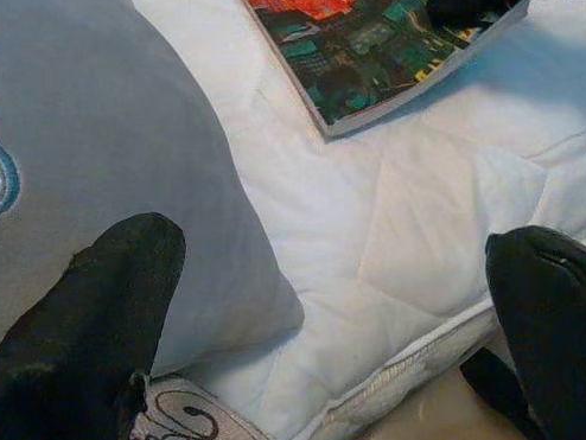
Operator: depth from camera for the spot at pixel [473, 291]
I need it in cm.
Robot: 32.2 cm.
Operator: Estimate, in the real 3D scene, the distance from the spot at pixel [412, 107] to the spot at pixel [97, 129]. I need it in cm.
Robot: 22.2 cm.
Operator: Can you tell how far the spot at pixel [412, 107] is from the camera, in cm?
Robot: 32.9 cm.
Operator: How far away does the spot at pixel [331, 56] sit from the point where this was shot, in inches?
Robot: 13.3 in.
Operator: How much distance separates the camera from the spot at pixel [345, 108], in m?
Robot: 0.320 m.
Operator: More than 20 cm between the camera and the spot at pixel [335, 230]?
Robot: Yes.
